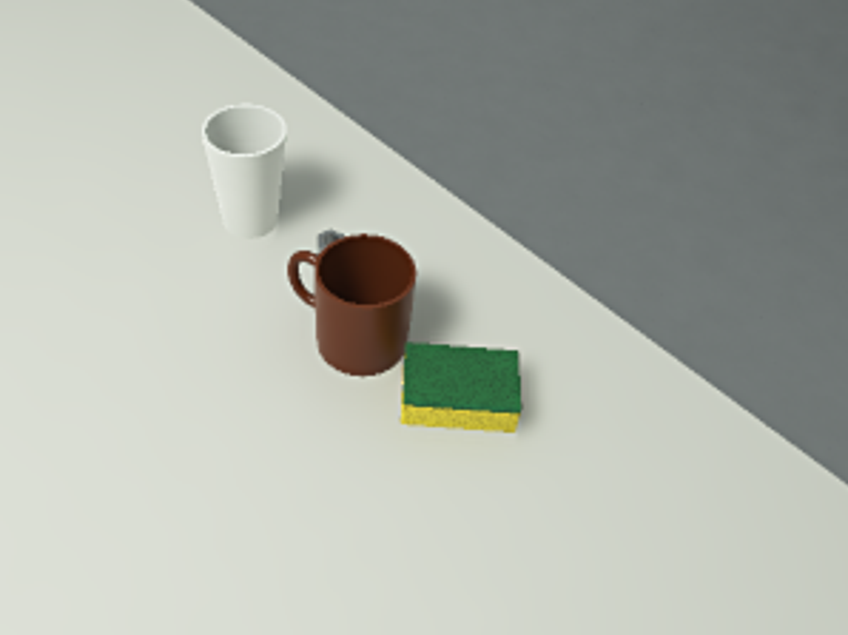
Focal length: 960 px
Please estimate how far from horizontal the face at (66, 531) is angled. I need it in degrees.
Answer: 0°
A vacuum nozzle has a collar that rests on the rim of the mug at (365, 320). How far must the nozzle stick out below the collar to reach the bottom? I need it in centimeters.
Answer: 8.3 cm
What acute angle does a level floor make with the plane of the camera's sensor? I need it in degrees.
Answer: 41°
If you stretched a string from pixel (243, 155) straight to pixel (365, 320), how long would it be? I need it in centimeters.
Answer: 18.8 cm
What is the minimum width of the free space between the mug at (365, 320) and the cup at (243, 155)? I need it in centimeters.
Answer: 8.4 cm
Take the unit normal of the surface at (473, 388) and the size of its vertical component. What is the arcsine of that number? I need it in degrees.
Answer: 90°
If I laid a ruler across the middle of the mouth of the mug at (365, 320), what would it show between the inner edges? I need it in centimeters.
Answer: 7.4 cm
